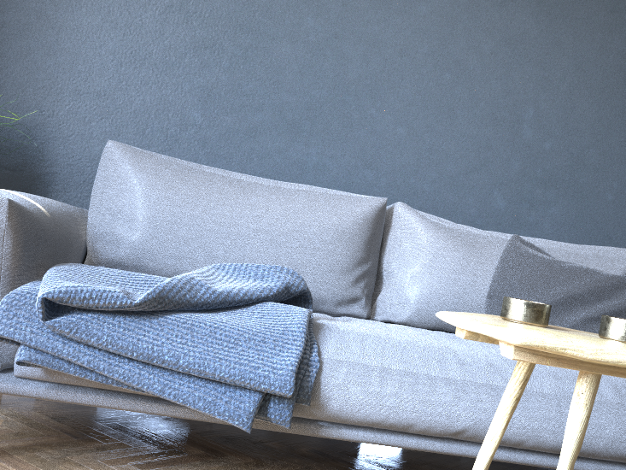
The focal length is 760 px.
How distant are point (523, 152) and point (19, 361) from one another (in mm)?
1869

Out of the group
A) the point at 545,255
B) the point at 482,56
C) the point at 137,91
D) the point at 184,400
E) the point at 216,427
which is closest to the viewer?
the point at 184,400

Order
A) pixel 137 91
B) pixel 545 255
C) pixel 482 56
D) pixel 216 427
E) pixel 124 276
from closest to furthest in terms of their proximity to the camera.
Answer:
pixel 124 276 < pixel 545 255 < pixel 216 427 < pixel 137 91 < pixel 482 56

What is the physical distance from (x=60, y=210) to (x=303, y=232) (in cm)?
67

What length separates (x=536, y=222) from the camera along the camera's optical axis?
2.71 m

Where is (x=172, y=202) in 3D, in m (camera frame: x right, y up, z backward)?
(-0.39, 0.09, -2.15)

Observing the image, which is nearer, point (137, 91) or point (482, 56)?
point (137, 91)

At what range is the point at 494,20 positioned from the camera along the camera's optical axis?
2.68m

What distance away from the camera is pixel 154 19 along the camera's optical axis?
2.52m

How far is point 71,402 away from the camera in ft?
5.17

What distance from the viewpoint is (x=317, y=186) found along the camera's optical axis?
2.60m

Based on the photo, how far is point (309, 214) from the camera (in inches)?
87.6

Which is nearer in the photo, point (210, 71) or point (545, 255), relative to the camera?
point (545, 255)

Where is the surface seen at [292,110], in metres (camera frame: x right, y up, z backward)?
(-0.07, 0.42, -2.58)

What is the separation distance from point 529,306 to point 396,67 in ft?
5.59

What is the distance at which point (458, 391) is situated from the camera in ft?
5.56

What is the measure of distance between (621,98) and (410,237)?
1.08 metres

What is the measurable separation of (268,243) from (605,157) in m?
1.37

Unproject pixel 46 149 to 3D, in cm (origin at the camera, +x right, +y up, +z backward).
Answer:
(-85, 27, -248)

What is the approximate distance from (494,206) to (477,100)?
382 mm

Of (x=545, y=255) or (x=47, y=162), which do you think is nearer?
(x=545, y=255)

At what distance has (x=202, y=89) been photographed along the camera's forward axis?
2540mm

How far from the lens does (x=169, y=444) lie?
6.82 ft
